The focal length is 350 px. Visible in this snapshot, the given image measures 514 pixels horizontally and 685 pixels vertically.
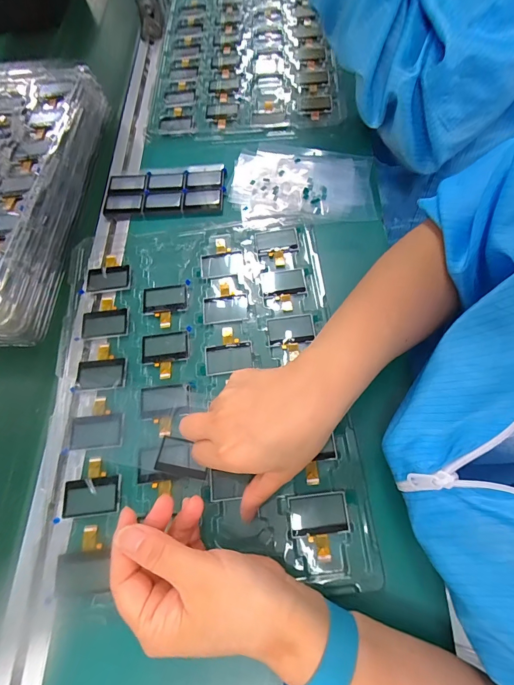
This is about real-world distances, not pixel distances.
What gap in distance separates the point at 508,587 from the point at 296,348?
228mm

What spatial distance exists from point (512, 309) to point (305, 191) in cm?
27.9

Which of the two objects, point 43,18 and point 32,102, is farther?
point 43,18

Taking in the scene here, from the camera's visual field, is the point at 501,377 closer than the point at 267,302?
Yes

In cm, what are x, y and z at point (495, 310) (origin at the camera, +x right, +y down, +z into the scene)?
(15.3, -2.0, 21.6)

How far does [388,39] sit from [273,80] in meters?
0.192

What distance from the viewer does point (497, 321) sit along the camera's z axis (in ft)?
0.708

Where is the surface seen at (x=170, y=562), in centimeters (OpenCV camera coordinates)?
(-5.0, 12.9, 20.1)

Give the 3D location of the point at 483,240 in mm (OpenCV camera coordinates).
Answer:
(158, -70, 238)

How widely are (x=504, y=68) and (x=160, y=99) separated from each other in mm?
421

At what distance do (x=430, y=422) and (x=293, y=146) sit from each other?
379mm

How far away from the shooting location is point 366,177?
0.420 metres

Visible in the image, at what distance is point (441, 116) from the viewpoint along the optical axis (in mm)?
367

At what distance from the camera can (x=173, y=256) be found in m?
0.402

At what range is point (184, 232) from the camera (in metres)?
0.413

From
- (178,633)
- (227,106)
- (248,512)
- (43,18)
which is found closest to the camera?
(178,633)

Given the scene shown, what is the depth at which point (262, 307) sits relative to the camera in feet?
1.171

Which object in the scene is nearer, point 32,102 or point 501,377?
point 501,377

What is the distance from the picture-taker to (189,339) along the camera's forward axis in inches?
13.87

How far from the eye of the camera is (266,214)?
409 mm

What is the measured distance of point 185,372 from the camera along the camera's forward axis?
33.8 centimetres

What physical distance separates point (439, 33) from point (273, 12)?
363 millimetres

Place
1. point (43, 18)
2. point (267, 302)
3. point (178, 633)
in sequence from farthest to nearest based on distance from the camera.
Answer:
point (43, 18)
point (267, 302)
point (178, 633)
